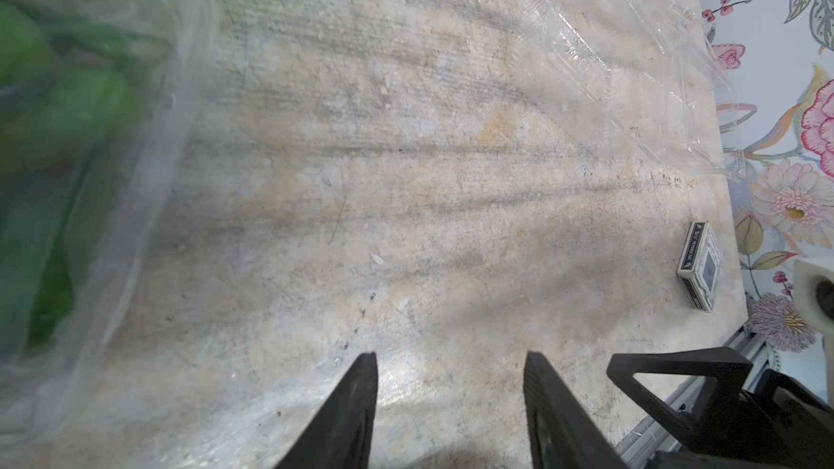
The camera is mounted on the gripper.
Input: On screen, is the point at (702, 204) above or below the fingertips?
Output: The point at (702, 204) appears above the fingertips in the photo.
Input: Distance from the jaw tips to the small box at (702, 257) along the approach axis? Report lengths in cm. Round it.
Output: 26 centimeters along the approach axis.
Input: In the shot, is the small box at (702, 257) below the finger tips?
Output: No.
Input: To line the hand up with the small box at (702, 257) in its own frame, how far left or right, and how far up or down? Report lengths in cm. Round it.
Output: It's 32 centimeters right and 16 centimeters down in the gripper's frame.
